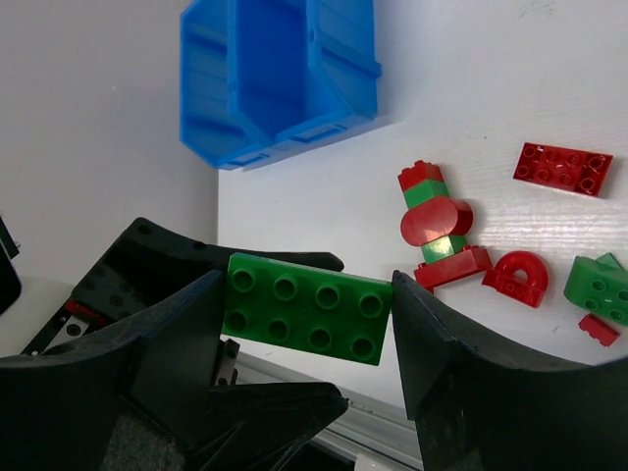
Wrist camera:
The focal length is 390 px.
[request] How far is the green brick seen at (326, 313) from where the fingertips are (meters)?
[reply] It's 0.014 meters.
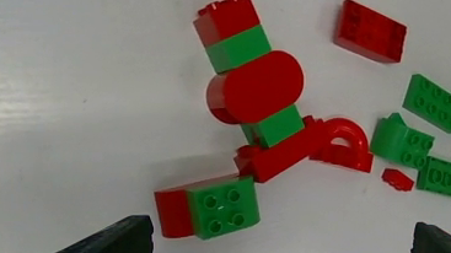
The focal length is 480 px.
[request] How far is the green brick seen at (428, 101) from where the fingertips are (meters)?
[reply] It's 0.318 meters.
